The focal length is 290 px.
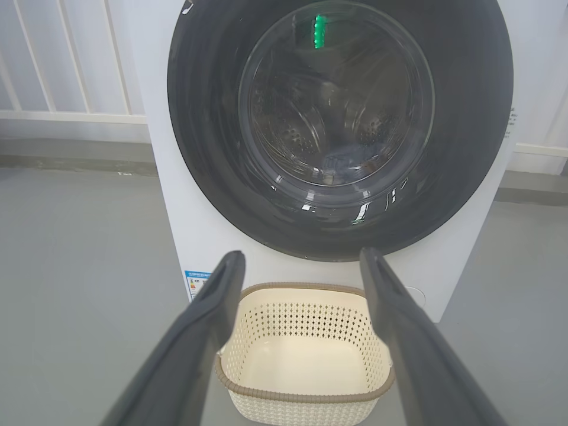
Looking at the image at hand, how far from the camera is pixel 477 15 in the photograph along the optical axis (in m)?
0.29

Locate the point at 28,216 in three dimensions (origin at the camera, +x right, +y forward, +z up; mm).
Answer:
(-832, 986, -10)

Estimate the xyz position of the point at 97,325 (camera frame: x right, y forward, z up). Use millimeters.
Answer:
(-399, 650, -241)

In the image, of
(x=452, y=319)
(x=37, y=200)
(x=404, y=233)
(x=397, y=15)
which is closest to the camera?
(x=397, y=15)

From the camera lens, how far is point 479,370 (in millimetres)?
522

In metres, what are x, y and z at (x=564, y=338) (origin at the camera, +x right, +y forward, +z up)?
(0.627, 0.576, -0.285)

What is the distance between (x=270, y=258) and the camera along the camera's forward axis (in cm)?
56.6

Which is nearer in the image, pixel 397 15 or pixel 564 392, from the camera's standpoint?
pixel 397 15

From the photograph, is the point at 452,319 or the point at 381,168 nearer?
the point at 381,168

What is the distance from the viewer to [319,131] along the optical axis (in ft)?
1.53

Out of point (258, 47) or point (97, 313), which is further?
point (97, 313)

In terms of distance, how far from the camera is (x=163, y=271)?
0.78 m

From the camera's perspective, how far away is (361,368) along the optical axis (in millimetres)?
542

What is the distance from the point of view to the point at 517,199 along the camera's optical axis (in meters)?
1.20

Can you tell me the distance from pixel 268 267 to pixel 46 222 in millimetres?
815

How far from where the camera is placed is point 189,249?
22.95 inches

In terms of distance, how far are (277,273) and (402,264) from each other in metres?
0.24

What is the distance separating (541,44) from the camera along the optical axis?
0.33m

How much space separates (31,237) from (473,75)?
1158 mm

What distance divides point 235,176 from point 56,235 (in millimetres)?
751

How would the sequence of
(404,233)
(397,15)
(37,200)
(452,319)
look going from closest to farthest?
(397,15) → (404,233) → (452,319) → (37,200)

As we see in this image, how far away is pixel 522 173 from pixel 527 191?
21.0cm

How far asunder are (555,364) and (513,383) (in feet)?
0.40
